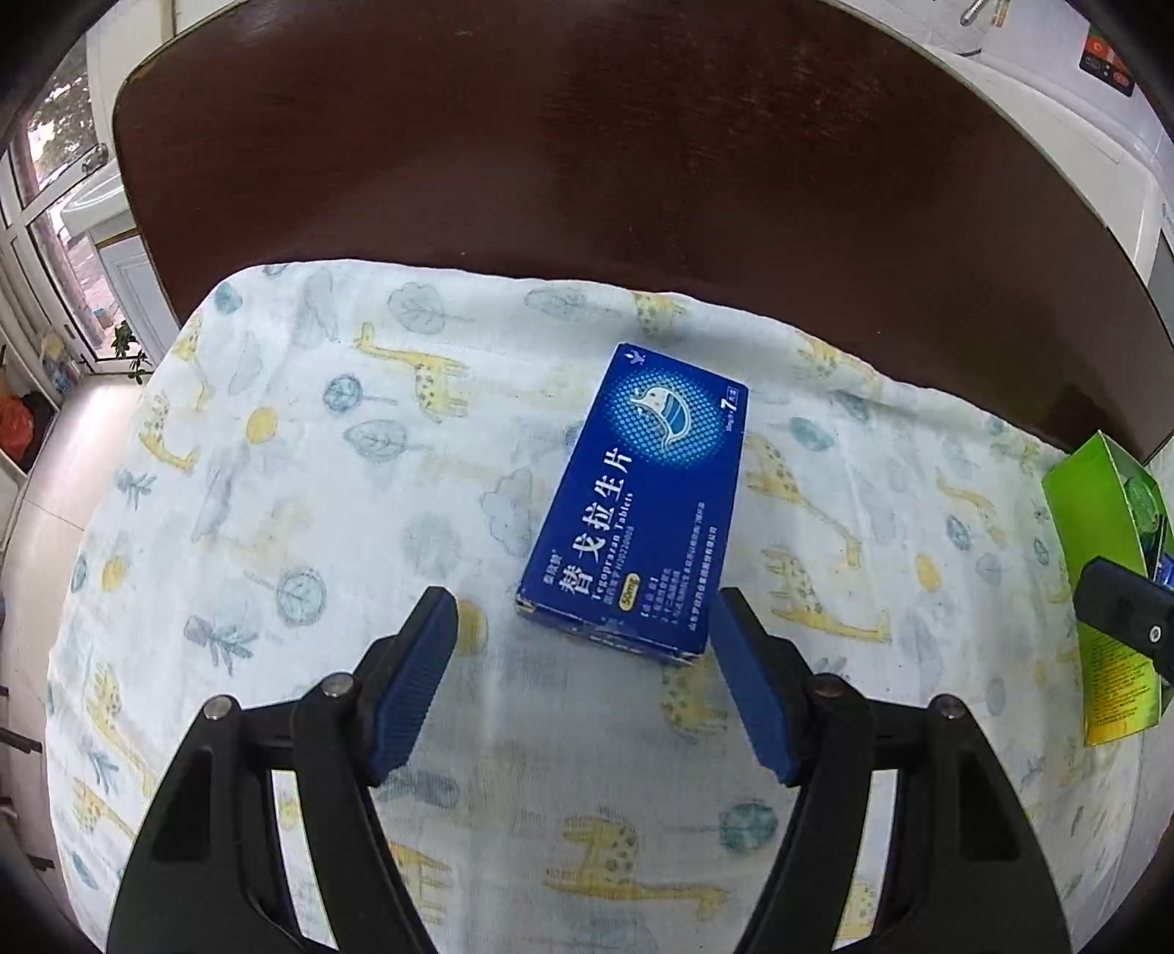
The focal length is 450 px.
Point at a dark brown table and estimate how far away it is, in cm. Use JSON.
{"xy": [587, 161], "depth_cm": 12.5}
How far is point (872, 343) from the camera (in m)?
0.173
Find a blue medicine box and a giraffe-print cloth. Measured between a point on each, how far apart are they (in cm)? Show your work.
Blue medicine box: at (640, 498), depth ~ 13.7 cm
Giraffe-print cloth: at (332, 477), depth ~ 14.6 cm
Difference across the image ~ 11.0 cm
Depth difference = 14.6 - 13.7 = 0.9 cm
Straight-line distance = sqrt(difference across the image**2 + depth difference**2) = sqrt(11.0**2 + 0.9**2) = 11.0 cm
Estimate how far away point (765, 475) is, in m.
0.169
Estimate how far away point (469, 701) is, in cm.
11.6
